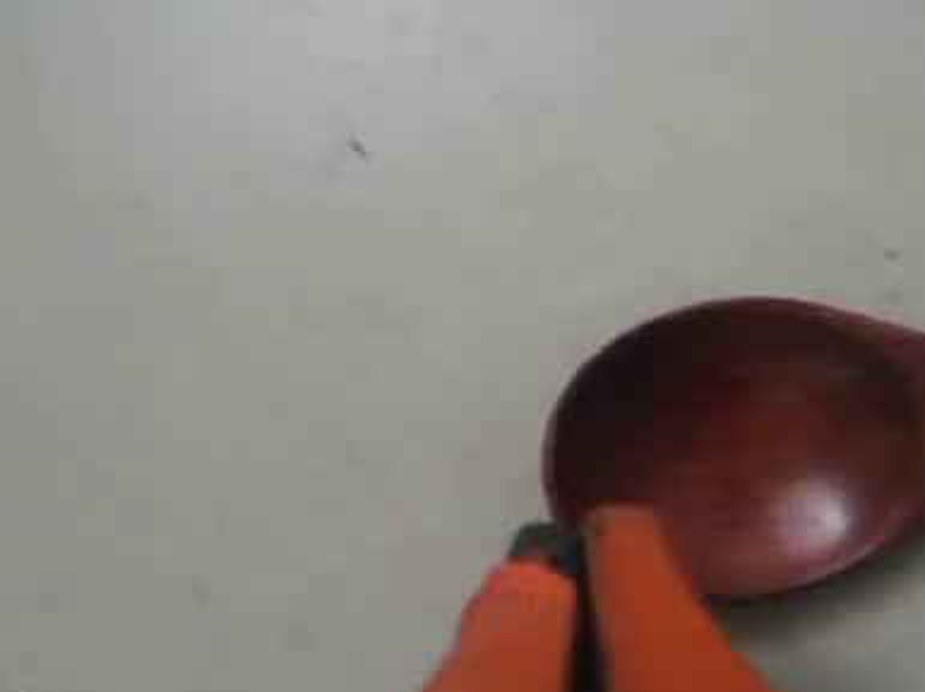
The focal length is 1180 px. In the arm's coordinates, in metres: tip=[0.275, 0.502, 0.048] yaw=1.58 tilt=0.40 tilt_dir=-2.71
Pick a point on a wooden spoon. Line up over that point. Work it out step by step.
Wooden spoon: at (772, 433)
Spot straight below the gripper: (637, 530)
Error right in the picture: about 0.019 m
Error up in the picture: about 0.016 m
Picture right, in the arm's axes = (cos(yaw), sin(yaw)) = (cos(1.58), sin(1.58)) = (-0.009, 1.000)
Picture up, in the arm's axes = (-sin(yaw), cos(yaw)) = (-1.000, -0.009)
Move = error right * picture right + error up * picture up = 0.019 * (-0.009, 1.000) + 0.016 * (-1.000, -0.009) = (-0.016, 0.019) m
New position = tip + move = (0.275, 0.502) + (-0.016, 0.019) = (0.259, 0.521) m
Length of the move = sqrt((-0.016)^2 + 0.019^2) = 0.025 m
Lined up before moving (within 0.02 m)? 0.025 >= 0.02, so no
